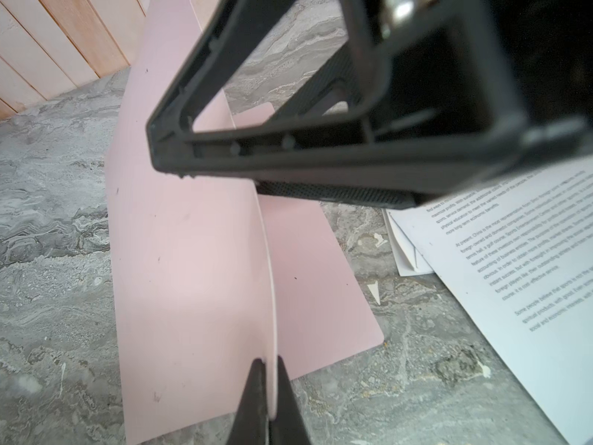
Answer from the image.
Between the surface at (309, 399) and the surface at (30, 188), which is at greater depth? Reply in plain English.
The surface at (30, 188), I'd say.
Which has the larger distance to the camera, the surface at (18, 51) or the surface at (487, 208)? Reply in plain English.
The surface at (18, 51) is deeper.
what depth is the surface at (521, 322) at
(Unit: mm) Reply in plain English.
222 millimeters.
From where the camera stands, is the surface at (308, 15) or the surface at (105, 297) closer? Reply in plain English.
The surface at (105, 297), by the look of it.
Distance from the surface at (18, 51) to the surface at (30, 188), in mm? Reply in plain English.
Best guess: 246 millimeters.
Distance, the surface at (309, 399) to the surface at (308, 15), in mm? Reply in plain English.
About 508 millimeters.
